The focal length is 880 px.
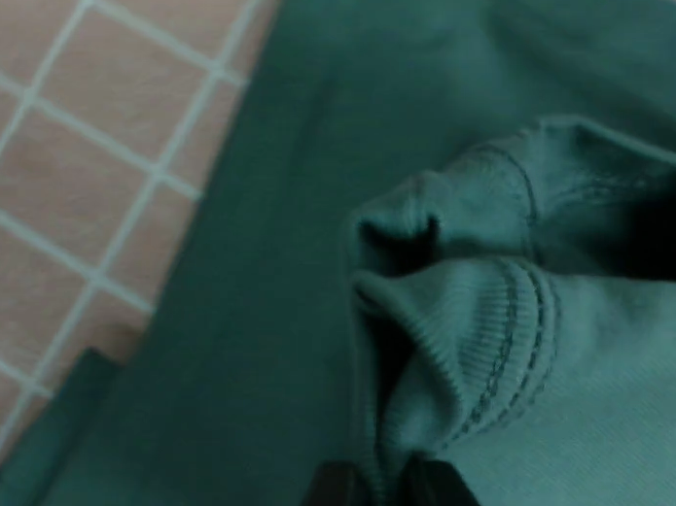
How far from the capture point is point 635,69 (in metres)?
0.25

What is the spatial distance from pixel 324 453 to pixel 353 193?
73 millimetres

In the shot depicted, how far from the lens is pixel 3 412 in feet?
0.88

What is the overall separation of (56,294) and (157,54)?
0.261 ft

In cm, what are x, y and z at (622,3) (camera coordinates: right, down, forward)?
(8.0, -7.0, 25.0)

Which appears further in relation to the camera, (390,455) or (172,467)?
(172,467)

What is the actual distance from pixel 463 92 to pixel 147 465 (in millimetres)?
138

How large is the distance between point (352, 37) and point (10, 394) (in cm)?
14.8

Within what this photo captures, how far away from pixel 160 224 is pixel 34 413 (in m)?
0.07

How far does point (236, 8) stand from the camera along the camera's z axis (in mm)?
274

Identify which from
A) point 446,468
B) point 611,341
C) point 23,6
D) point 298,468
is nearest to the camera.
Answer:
point 446,468

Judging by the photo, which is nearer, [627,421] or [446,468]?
[446,468]

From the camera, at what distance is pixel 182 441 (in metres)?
0.25

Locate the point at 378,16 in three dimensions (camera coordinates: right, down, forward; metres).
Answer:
(0.012, -0.068, 0.259)

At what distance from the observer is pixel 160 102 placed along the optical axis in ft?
0.90

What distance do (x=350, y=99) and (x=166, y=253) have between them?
71mm

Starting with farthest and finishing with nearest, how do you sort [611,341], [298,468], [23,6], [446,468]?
[23,6]
[298,468]
[611,341]
[446,468]

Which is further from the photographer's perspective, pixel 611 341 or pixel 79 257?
pixel 79 257

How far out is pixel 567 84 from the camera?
0.815 ft

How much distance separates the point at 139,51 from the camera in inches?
10.88

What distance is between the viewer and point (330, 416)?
0.789ft

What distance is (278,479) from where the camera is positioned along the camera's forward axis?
0.24 meters

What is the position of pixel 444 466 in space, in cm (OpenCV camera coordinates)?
(1.4, 2.8, 11.2)
